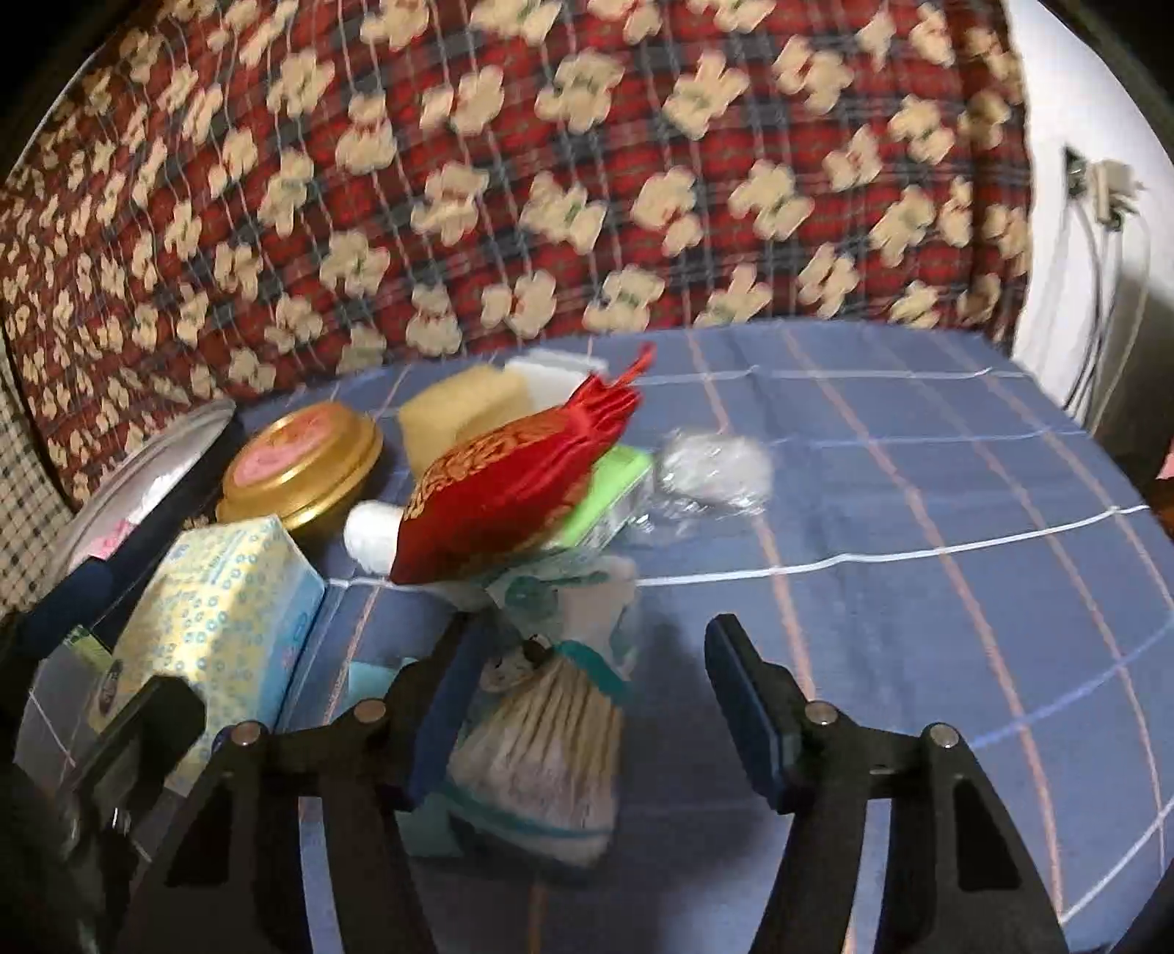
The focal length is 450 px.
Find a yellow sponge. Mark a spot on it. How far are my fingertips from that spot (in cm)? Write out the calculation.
Where the fingertips would meet: at (595, 630), depth ≈ 12.9 cm
Yellow sponge: at (478, 398), depth ≈ 21.6 cm
Forward = object depth - fingertip depth = 21.6 - 12.9 = 8.7 cm
Right of the fingertips ≈ -5.8 cm
Down from the fingertips ≈ -9.0 cm
Total distance = sqrt(forward^2 + right^2 + down^2) = sqrt(8.7^2 + (-5.8)^2 + (-9.0)^2) = 13.8 cm
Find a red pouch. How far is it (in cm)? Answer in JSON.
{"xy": [495, 494], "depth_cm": 12.4}
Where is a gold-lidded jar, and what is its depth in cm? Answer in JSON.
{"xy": [303, 472], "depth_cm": 20.3}
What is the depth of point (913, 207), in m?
0.284
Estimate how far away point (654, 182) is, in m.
0.314
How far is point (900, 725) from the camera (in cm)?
11.7
